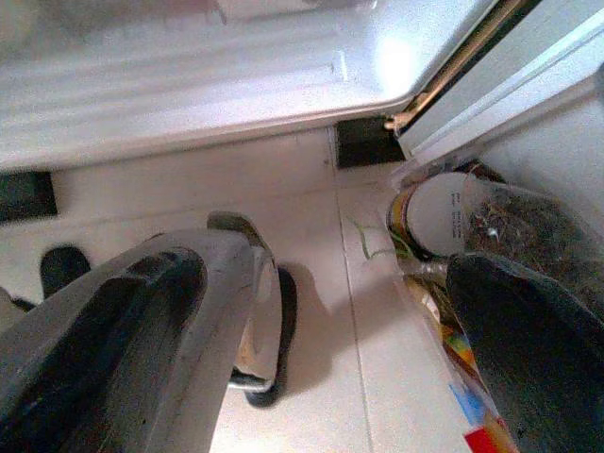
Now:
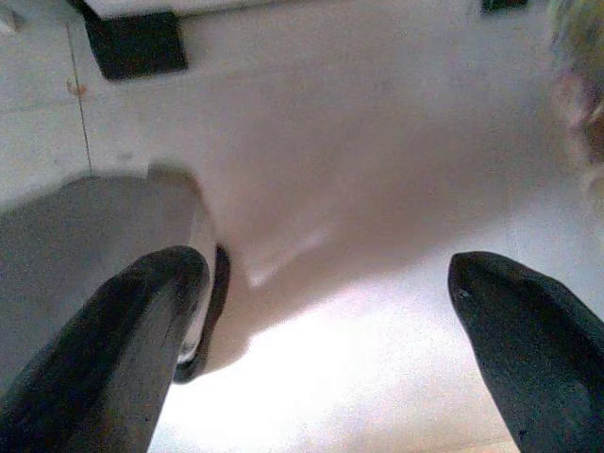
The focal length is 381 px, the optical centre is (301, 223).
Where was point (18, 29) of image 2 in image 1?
out of view
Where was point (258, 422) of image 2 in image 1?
out of view
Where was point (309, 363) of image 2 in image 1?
out of view
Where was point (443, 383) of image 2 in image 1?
out of view
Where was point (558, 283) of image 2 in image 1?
on the gripper
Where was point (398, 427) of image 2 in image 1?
out of view
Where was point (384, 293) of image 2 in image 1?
[260, 420]
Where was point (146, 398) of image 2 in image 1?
on the gripper
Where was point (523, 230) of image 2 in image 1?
[400, 355]
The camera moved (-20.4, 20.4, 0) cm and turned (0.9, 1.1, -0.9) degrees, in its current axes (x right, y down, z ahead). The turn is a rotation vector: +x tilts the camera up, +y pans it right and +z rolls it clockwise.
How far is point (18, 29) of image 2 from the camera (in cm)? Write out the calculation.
In image 1: out of view, so can't triangulate
Estimated depth ≈ 55.0 cm
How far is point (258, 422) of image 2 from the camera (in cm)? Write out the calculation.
In image 1: out of view, so can't triangulate
Estimated depth ≈ 57.3 cm
